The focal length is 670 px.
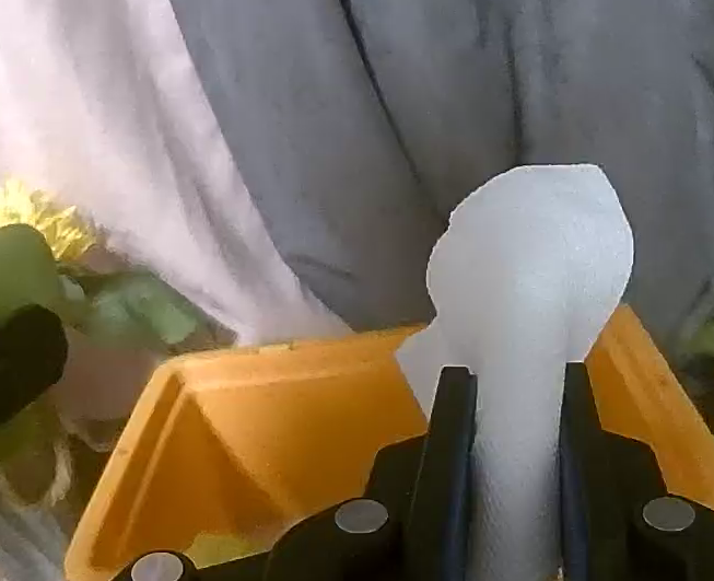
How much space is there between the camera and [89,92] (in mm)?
407

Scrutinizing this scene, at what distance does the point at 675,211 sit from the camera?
36.6 cm

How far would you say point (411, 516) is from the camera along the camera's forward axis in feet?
0.269

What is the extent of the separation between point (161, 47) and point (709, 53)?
1.281 ft

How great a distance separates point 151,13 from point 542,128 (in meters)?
0.293

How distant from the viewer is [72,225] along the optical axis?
41.7 centimetres

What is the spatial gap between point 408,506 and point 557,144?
0.310 metres

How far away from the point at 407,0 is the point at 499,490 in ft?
1.052

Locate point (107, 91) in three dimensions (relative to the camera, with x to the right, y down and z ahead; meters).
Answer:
(-0.172, -0.125, 0.416)

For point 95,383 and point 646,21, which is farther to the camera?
point 95,383

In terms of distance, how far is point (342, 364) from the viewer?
1.321 feet

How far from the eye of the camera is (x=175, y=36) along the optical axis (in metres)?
0.461

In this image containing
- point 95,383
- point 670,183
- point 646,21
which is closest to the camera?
point 646,21

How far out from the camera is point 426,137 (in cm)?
40.1

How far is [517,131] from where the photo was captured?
406 mm

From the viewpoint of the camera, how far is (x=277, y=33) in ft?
1.194

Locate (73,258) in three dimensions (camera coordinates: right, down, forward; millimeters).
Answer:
(-187, -15, 415)

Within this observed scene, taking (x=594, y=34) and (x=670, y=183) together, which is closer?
(x=594, y=34)

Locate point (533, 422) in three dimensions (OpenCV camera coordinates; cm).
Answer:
(2.8, 2.2, 10.5)

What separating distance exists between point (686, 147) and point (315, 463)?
0.303m

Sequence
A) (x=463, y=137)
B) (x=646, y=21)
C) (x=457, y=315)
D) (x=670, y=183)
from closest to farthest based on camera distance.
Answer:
(x=457, y=315)
(x=646, y=21)
(x=670, y=183)
(x=463, y=137)

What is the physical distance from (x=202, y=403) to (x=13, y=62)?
260mm

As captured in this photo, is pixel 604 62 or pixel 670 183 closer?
pixel 604 62
